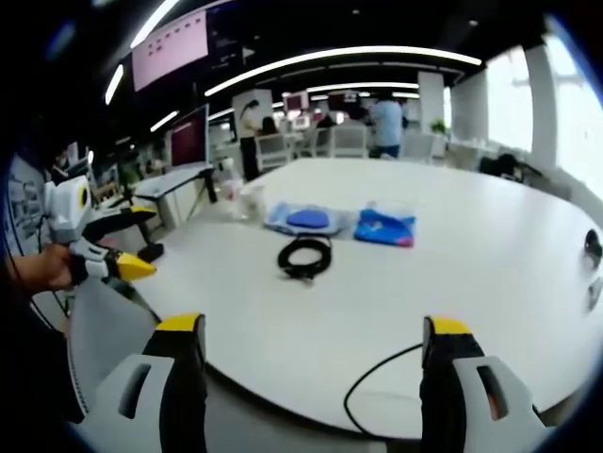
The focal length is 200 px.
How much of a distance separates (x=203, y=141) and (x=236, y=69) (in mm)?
4713

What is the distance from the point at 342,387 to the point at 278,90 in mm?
6626

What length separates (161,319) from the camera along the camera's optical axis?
25.9 centimetres

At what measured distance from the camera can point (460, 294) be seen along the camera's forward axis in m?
0.247

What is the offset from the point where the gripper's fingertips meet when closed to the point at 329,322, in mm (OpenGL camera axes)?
(14, -71, -128)

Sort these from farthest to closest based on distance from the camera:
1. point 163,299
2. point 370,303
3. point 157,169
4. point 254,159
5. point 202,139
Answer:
point 157,169, point 254,159, point 202,139, point 163,299, point 370,303

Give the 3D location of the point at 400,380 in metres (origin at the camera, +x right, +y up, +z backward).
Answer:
(0.103, -0.172, -0.164)

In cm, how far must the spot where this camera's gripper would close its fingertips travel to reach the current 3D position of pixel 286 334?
15.0

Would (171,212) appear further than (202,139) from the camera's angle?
Yes

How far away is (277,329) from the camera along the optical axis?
252mm

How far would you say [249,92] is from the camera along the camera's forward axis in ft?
14.383

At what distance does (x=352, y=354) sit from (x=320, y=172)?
829mm

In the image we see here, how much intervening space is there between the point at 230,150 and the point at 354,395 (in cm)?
476.9

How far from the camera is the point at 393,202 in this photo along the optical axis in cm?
56.1

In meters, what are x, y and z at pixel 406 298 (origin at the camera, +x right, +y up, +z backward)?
(0.146, -0.104, -0.268)

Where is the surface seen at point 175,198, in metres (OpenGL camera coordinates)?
(-1.377, 0.325, -1.689)

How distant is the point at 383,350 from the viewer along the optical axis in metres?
0.204

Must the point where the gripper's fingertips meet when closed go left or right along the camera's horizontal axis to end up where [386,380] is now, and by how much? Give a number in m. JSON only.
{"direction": "right", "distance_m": 0.075}

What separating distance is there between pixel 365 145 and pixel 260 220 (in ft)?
6.455

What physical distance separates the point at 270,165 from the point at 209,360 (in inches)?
114.40

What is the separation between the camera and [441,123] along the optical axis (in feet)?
8.428

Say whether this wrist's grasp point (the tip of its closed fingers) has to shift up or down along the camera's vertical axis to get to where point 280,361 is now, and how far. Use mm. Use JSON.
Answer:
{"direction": "down", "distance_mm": 107}

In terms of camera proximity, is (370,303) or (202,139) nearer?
(370,303)

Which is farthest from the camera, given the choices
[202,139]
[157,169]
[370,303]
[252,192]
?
[157,169]

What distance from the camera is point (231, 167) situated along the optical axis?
1.643ft

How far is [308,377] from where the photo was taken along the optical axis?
0.613 feet

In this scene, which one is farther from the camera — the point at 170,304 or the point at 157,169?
the point at 157,169
